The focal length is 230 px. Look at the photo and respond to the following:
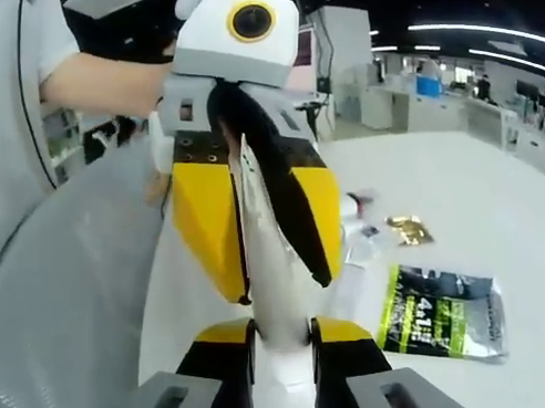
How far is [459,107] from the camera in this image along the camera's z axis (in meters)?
1.65

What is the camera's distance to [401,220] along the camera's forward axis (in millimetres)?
324

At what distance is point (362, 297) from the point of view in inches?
8.77

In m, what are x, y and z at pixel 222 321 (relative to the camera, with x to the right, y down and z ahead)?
(-0.055, 0.123, 0.222)

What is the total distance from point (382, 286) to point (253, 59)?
249 millimetres

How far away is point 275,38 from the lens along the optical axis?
11.6 cm

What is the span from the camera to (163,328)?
0.21m

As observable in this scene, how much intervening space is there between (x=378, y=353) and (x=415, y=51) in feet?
20.09

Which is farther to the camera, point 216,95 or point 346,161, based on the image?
point 346,161

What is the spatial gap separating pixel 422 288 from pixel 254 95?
25.1 centimetres

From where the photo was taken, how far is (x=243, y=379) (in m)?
0.06

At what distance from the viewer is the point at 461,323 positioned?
6.16 inches

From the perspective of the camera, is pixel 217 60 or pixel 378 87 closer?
pixel 217 60

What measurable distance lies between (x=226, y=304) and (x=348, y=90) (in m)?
4.55

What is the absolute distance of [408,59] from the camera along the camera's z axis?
13.219 ft

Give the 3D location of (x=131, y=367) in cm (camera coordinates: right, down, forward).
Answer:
(-15.9, 17.6, 17.6)

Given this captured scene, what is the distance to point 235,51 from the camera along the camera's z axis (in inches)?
4.60

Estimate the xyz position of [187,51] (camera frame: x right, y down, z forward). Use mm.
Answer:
(-50, -90, 110)

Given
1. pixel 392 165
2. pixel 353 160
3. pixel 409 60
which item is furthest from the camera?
pixel 409 60

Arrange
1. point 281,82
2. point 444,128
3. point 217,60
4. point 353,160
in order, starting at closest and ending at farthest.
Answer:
1. point 217,60
2. point 281,82
3. point 353,160
4. point 444,128

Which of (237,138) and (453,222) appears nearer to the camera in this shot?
(237,138)

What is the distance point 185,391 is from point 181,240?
0.33 meters

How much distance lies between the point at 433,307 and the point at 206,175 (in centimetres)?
24.6
